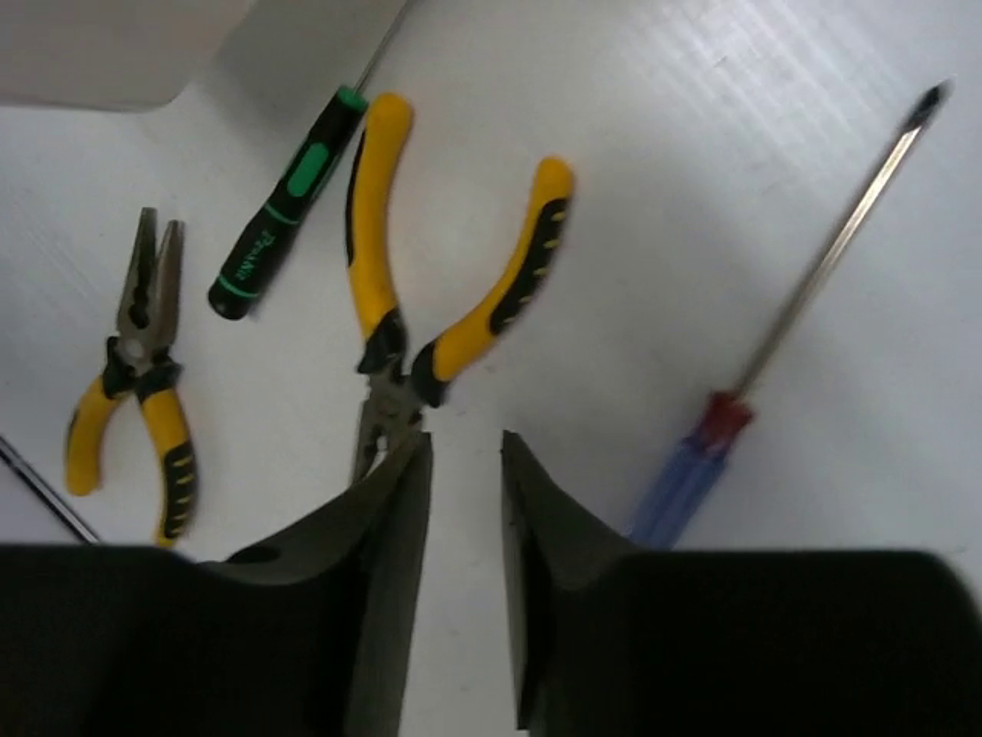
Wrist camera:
What's the left-right separation from the fingertips to the blue-handled screwdriver at 721,436, in millimetres? Return JSON. Positive means right.
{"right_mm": 80}
With 60 millimeters more along my pointing direction, would I still be short of the blue-handled screwdriver at 721,436? Return JSON.
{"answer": false}
